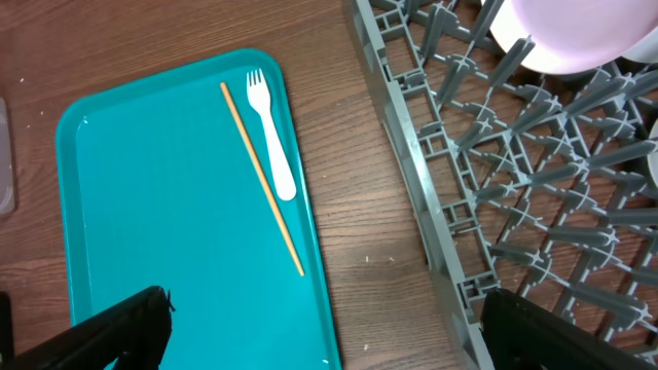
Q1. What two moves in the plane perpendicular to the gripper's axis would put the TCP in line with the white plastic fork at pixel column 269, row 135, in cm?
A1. Move 6.5 cm to the left and 3.5 cm down.

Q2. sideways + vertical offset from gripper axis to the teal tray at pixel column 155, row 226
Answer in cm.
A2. In the end effector's frame, pointing the fingers straight at the teal tray at pixel column 155, row 226 calls for a shift of 20.4 cm to the left and 13.9 cm down.

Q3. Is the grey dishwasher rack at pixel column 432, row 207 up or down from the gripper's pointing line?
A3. The gripper should go down.

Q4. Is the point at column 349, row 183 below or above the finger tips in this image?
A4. The point at column 349, row 183 appears above the finger tips in the image.

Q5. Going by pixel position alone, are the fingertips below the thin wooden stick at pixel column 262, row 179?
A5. Yes.

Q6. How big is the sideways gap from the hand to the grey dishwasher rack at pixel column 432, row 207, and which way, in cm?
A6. Close to 7.6 cm to the right.

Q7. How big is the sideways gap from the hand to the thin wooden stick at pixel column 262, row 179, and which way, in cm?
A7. Close to 7.3 cm to the left.

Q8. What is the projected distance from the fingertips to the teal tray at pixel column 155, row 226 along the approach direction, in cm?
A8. 26.4 cm in the pointing direction.

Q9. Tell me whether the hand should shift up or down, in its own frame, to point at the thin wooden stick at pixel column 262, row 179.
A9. In the gripper frame, pointing straight at the thin wooden stick at pixel column 262, row 179 requires the gripper to move down.

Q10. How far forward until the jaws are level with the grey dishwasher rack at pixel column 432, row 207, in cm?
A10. The grey dishwasher rack at pixel column 432, row 207: 14.1 cm.

